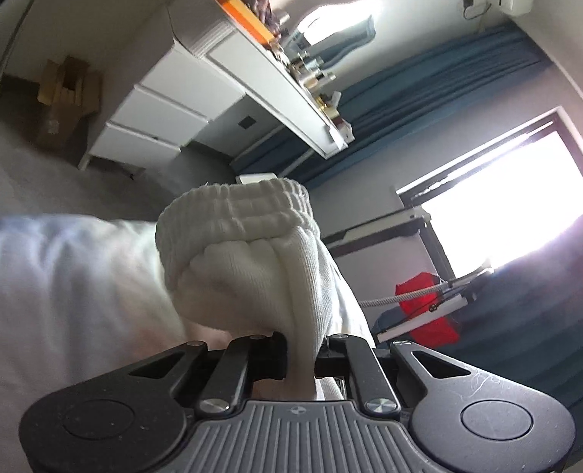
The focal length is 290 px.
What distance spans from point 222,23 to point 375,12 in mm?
1177

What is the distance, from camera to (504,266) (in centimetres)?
133.6

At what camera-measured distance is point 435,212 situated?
67.98 inches

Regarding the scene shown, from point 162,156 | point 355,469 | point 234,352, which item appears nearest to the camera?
point 355,469

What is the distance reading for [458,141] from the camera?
1658mm

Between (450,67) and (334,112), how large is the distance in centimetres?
104.6

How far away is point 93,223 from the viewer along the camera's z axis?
0.215 m

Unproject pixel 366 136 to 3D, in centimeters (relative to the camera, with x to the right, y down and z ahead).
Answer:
(50.6, -68.7, 182.6)

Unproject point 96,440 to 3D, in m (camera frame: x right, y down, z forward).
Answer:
(-0.042, 0.042, 0.037)

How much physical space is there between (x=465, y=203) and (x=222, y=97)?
159.4 cm

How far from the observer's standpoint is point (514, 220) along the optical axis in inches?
56.72

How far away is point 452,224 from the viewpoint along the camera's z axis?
5.452ft

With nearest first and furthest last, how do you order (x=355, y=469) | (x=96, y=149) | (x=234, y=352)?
(x=355, y=469) → (x=234, y=352) → (x=96, y=149)

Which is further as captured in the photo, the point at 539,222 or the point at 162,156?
the point at 539,222

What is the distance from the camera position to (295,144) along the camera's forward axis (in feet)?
6.214

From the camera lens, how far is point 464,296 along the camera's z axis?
3.273 feet

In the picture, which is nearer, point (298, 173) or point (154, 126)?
point (154, 126)

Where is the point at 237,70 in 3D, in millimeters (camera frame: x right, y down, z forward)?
(-182, -556, 825)

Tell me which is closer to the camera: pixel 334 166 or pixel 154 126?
pixel 154 126

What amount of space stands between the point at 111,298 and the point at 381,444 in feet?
0.660

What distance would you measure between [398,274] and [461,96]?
135.8 centimetres

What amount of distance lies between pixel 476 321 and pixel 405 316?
0.606 m

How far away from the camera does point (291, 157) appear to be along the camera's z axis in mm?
1898
